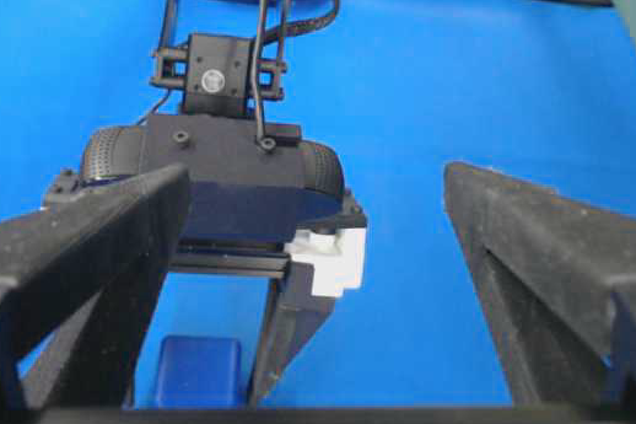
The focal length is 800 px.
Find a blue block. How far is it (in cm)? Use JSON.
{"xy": [200, 368], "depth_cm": 36.2}
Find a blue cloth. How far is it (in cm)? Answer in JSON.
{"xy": [426, 79], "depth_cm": 66.1}
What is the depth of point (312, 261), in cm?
31.2
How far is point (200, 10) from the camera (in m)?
0.694
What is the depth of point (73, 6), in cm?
66.8
